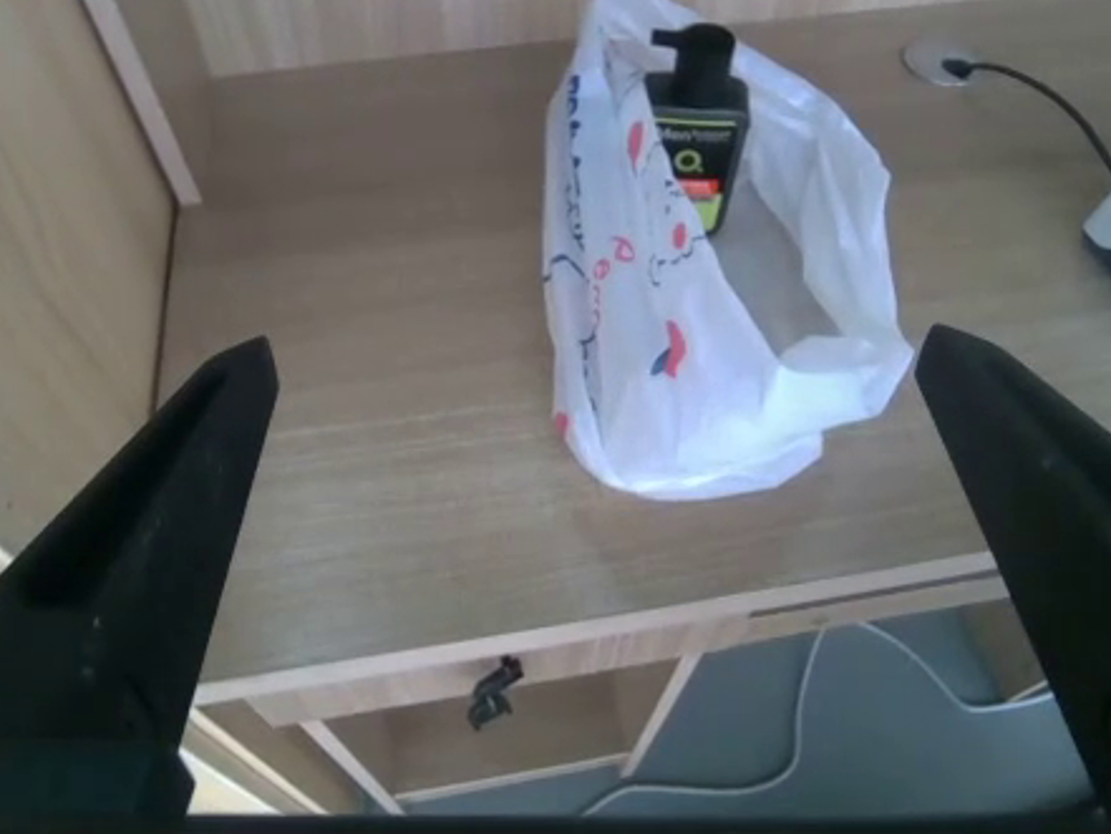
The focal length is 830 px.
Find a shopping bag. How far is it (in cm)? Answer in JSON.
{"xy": [719, 384], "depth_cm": 34.5}
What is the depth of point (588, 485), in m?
0.446
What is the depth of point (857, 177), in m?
0.515
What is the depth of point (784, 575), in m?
0.419
